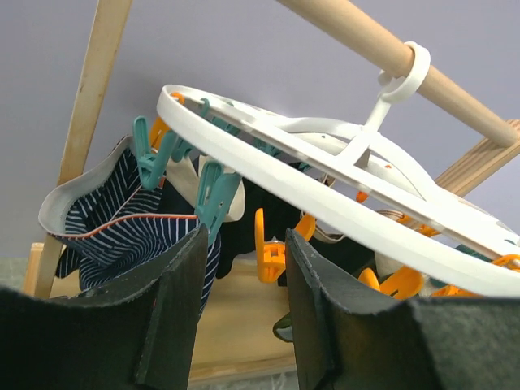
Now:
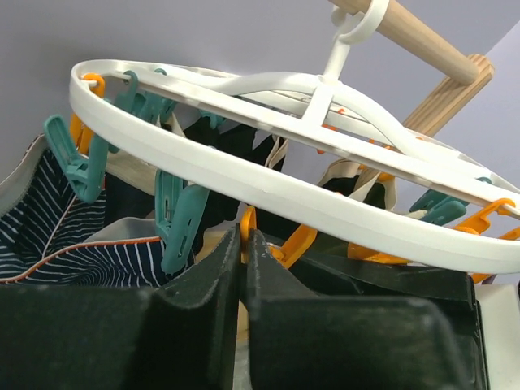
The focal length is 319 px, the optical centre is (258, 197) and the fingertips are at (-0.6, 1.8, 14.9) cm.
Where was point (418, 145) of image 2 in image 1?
[440, 193]
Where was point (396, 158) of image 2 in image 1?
[415, 201]
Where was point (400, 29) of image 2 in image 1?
[439, 92]
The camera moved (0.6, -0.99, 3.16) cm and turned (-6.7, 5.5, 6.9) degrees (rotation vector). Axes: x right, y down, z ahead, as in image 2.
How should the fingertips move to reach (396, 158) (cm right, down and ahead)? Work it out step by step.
In image 1: (415, 201)
Lens distortion: too large to triangulate
Estimated depth ≈ 23.4 cm
Right of the camera = (x − centre x) × depth / focal length = (396 − 258) × 23.4 / 319 = 10.1 cm
Down from the camera = (y − centre y) × depth / focal length = (158 − 197) × 23.4 / 319 = -2.9 cm
From the fingertips = (right, down, depth) − fingertips = (10.1, -2.9, 23.4) − (-0.6, 1.8, 14.9) = (10.7, -4.7, 8.5) cm
Between the fingers? no
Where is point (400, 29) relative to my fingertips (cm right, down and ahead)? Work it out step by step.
In image 1: (439, 92)
Lens distortion: small
With the camera's turn undone = (439, 92) rotated by (6.7, -5.5, -6.9) degrees = (392, 35)
Disparity in x = 392 − 400 = -8 px, too small to triangulate
Estimated depth ≈ 29.3 cm
Right of the camera ≈ 13.2 cm
Down from the camera ≈ -15.6 cm
From the fingertips = (right, down, depth) − fingertips = (13.2, -15.6, 29.3) − (-0.6, 1.8, 14.9) = (13.8, -17.4, 14.4) cm
Between the fingers? no
